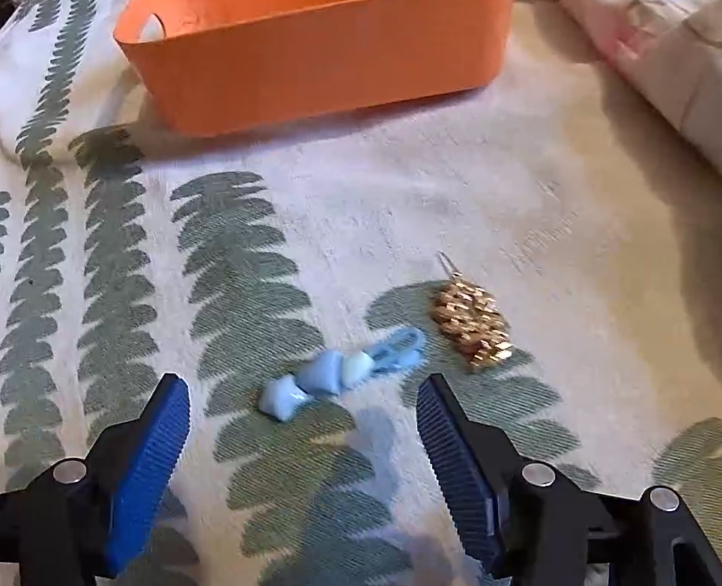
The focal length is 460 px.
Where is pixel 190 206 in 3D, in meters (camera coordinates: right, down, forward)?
(-0.078, -0.040, 0.202)

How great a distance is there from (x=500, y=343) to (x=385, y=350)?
0.039 meters

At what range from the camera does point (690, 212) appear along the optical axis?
16.9cm

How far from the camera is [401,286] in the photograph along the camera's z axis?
0.170 metres

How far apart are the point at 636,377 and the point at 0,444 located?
0.274 m

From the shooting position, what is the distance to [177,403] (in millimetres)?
105

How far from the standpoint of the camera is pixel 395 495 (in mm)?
131

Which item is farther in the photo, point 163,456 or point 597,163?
point 597,163

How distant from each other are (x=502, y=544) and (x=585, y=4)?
0.268m

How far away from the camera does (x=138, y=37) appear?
198 millimetres

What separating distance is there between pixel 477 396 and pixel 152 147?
0.208m

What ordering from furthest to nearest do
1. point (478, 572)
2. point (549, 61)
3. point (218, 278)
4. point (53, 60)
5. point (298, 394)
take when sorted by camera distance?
1. point (53, 60)
2. point (549, 61)
3. point (218, 278)
4. point (298, 394)
5. point (478, 572)

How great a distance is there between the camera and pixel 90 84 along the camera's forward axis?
0.977ft

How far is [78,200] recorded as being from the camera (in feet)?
0.775

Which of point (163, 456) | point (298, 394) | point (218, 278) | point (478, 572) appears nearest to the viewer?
point (163, 456)

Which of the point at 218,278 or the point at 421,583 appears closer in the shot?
the point at 421,583

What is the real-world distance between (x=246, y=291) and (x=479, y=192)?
103 mm

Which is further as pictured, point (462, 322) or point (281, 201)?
point (281, 201)

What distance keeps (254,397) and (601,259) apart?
0.139 m

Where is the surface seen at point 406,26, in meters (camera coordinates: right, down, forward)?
(0.021, -0.108, 0.168)

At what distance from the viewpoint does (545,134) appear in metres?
0.196

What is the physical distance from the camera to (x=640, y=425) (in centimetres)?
13.3

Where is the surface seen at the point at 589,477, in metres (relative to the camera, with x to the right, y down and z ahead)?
(0.074, 0.058, 0.126)
